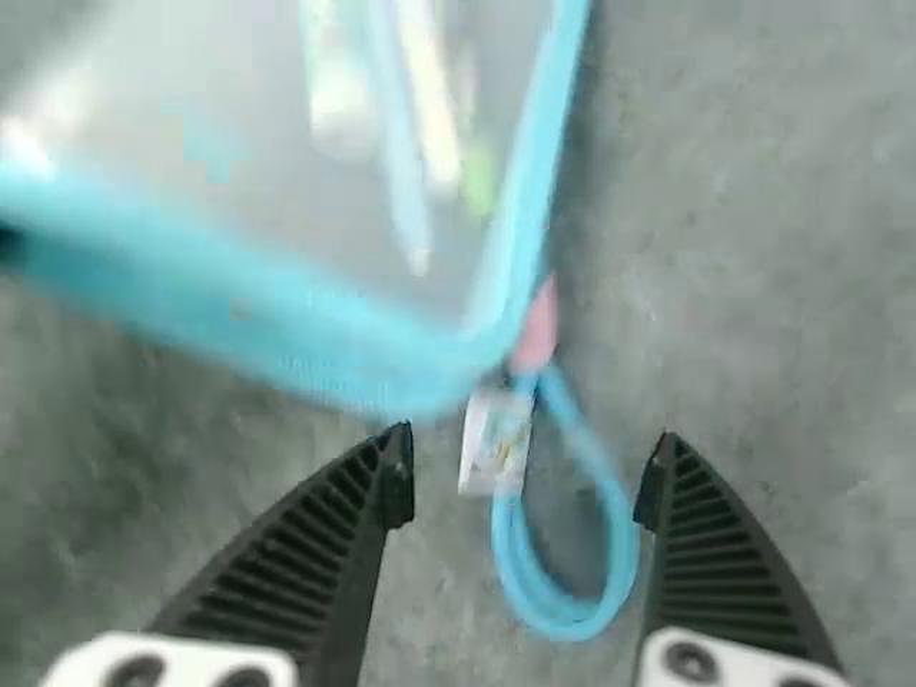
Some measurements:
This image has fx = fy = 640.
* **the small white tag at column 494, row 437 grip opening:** 2 cm.
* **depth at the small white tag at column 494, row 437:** 22 cm.
